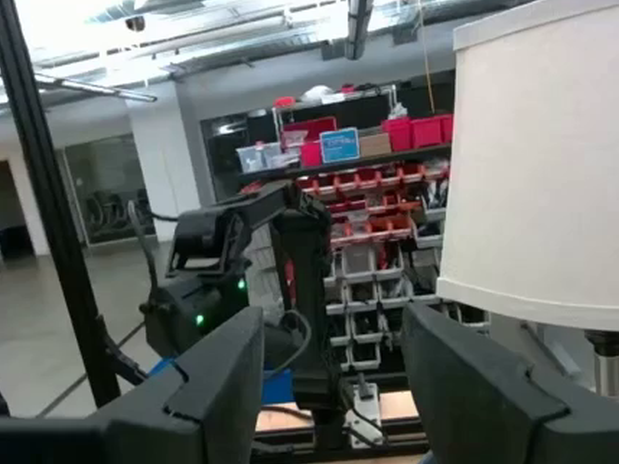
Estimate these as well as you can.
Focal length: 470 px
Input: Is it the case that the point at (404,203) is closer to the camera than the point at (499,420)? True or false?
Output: False
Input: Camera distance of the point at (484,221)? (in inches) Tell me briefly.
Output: The camera is separated from the point at (484,221) by 13.6 in.
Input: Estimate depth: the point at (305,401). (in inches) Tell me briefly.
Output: The camera sees the point at (305,401) at a depth of 29.0 in.
